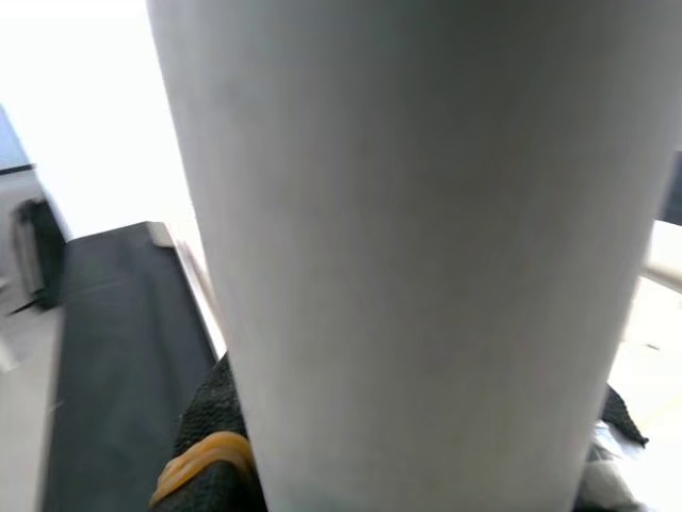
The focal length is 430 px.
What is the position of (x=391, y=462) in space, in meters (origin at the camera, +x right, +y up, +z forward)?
(0.007, -0.032, 0.065)

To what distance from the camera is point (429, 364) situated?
0.187ft

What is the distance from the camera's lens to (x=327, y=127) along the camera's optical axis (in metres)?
0.05

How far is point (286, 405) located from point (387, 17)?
0.05 m

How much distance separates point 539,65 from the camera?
42 mm

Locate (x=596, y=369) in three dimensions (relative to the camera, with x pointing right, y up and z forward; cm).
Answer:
(3.8, -1.7, 6.4)

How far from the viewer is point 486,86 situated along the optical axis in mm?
43

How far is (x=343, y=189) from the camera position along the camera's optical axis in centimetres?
4.8

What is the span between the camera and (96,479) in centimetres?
23.3

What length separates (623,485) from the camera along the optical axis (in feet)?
0.22

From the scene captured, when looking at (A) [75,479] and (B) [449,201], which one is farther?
(A) [75,479]

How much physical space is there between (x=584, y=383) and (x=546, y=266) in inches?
0.95

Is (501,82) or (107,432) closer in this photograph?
(501,82)

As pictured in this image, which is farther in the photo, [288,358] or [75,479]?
[75,479]

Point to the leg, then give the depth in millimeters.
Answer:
(425, 256), 51 millimeters

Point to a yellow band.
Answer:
(204, 460)

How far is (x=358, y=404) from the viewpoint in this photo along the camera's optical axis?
61 mm

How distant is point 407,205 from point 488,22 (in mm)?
19
